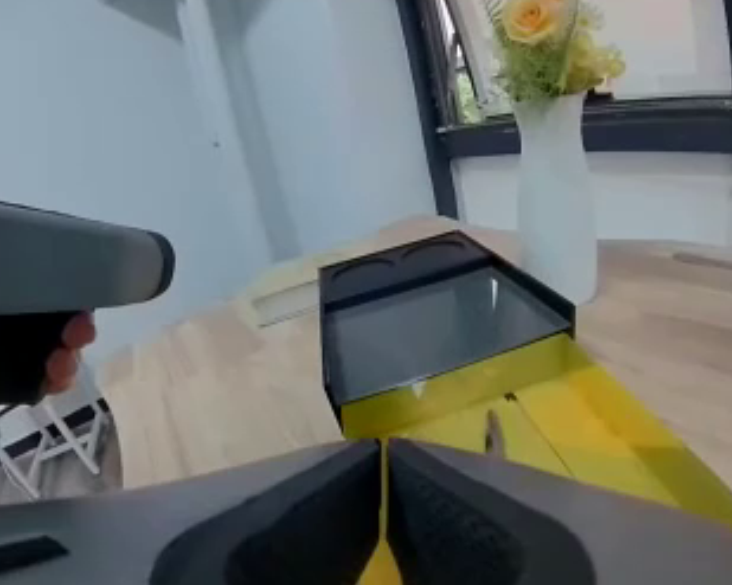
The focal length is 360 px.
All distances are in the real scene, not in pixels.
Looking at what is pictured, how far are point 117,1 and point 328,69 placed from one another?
4.520 ft

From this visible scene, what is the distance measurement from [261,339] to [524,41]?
1.556 feet

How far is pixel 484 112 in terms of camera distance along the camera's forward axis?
112.6cm

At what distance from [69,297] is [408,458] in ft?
0.369

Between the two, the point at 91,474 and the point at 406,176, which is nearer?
the point at 406,176

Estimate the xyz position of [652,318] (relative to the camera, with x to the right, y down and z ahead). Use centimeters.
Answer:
(30.7, 3.3, 32.1)

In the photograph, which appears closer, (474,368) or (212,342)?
(474,368)

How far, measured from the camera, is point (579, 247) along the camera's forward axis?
0.352 m

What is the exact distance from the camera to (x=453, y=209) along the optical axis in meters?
1.200

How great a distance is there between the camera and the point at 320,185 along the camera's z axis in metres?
1.251

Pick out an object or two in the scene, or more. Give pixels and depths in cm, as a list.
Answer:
- yellow box [626, 434]: 21.1 cm

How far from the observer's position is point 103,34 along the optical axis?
1.246 m

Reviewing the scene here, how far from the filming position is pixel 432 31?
958mm

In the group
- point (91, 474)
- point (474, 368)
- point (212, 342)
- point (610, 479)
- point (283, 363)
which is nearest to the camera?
point (610, 479)

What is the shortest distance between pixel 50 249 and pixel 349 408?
8.44 inches

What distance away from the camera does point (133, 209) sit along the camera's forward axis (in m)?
1.530

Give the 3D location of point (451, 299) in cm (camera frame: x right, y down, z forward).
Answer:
(8.6, 0.8, 35.5)

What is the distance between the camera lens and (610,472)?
200mm
